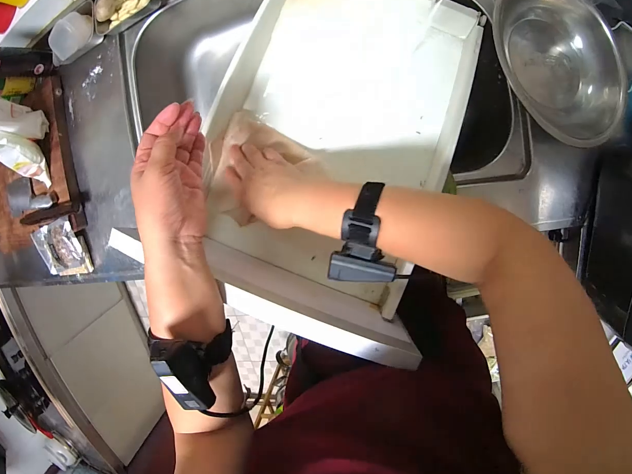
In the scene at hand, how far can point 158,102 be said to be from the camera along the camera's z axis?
0.60 metres

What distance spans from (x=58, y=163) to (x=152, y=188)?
46.7cm

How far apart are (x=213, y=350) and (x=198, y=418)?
0.08m

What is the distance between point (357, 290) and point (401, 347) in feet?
0.52

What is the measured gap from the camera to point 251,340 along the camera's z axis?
4.955 ft

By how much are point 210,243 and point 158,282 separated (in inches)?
8.11

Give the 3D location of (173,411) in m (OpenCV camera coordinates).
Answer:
(-0.149, 0.184, 0.274)

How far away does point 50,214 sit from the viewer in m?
0.51

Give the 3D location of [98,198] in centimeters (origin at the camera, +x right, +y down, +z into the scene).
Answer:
(-43.1, -7.7, 52.0)

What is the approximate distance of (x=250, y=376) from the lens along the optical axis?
5.092 ft

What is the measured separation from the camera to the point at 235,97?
411 mm

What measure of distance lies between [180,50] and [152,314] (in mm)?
577

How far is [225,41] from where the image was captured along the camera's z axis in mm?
575

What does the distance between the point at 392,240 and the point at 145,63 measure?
639 millimetres

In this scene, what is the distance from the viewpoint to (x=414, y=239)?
27.2 centimetres

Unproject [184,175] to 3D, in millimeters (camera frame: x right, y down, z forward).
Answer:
(-127, -59, 286)

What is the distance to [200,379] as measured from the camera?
23.5 centimetres

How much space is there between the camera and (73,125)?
0.48 metres
